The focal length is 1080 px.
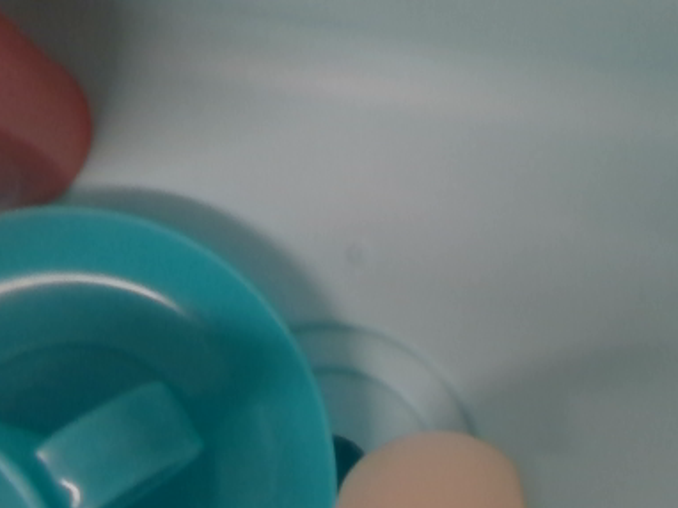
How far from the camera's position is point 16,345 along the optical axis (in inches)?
8.05

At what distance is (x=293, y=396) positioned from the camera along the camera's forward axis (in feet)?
0.629

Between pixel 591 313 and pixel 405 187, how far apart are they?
41 millimetres

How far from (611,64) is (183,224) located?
0.084m

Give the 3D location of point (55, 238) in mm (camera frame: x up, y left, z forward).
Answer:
(3, 50, 200)

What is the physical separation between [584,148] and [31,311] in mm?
105

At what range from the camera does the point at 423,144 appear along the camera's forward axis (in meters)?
0.199

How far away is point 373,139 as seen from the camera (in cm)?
20.1

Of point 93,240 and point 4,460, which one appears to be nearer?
point 4,460

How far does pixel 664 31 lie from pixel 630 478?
81 mm

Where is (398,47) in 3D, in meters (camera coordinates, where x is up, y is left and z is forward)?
(0.037, -0.011, 0.191)

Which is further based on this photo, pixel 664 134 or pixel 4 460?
pixel 664 134

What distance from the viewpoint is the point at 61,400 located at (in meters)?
0.204

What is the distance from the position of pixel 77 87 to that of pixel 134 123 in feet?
0.039

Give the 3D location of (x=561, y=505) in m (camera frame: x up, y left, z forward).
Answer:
(-0.045, -0.040, 0.194)

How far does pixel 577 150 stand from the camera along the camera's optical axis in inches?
7.66

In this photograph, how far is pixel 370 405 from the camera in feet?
0.657

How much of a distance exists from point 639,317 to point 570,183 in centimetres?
2.7

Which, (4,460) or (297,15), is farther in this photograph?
(297,15)

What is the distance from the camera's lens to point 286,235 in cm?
20.3

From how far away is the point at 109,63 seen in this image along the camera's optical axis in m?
0.208
